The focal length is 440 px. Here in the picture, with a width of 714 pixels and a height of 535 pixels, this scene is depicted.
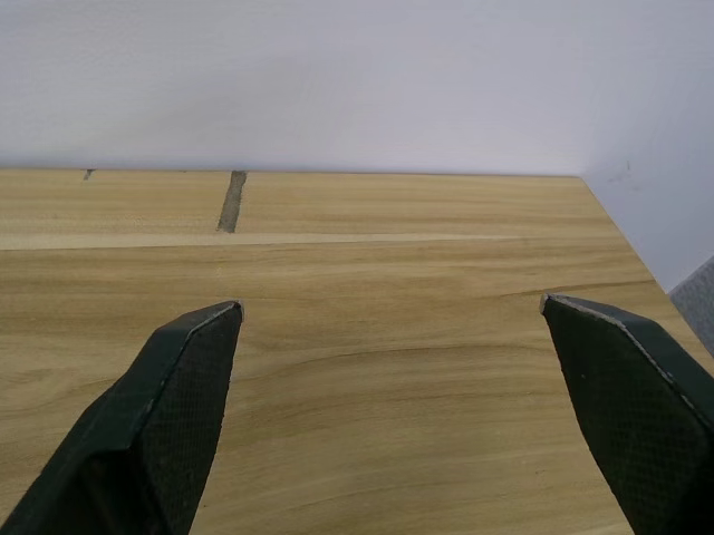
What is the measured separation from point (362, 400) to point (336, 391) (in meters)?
0.012

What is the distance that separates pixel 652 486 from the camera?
0.216 ft

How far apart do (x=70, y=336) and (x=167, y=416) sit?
163mm

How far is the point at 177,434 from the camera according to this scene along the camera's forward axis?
0.219ft

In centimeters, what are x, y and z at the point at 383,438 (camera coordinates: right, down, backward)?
(1.0, 7.1, -18.4)

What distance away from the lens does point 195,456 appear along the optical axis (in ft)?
0.240

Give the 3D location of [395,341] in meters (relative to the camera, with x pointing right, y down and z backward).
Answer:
(0.018, 0.035, -0.216)

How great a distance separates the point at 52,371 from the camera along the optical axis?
18.0cm

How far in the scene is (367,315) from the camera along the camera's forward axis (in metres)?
0.223

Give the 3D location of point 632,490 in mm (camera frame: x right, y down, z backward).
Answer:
(45, 36, -71)

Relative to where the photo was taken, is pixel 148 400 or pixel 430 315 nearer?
pixel 148 400

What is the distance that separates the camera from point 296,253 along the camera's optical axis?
0.243m

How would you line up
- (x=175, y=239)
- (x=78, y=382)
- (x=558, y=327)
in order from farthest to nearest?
1. (x=175, y=239)
2. (x=78, y=382)
3. (x=558, y=327)

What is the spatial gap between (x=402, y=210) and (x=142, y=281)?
6.20 inches

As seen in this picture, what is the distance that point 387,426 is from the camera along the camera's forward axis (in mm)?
188

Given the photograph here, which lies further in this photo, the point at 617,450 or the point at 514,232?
the point at 514,232

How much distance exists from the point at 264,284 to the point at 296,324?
29 millimetres

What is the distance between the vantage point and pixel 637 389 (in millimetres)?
68

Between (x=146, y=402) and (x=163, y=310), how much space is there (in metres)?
0.161

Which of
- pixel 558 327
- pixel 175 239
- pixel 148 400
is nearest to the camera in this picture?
pixel 148 400

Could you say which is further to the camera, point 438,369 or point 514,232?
point 514,232

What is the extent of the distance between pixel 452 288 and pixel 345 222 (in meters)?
0.075

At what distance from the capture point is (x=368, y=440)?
183mm
